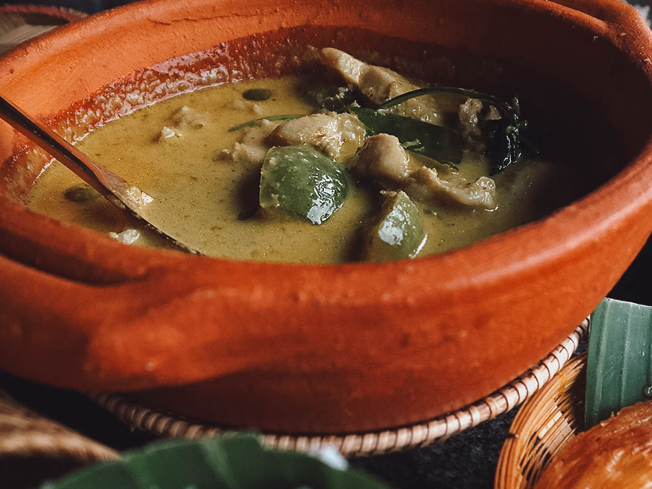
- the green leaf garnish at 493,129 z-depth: 391 mm
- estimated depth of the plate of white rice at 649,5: 578 mm
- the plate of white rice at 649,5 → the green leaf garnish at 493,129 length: 233 mm
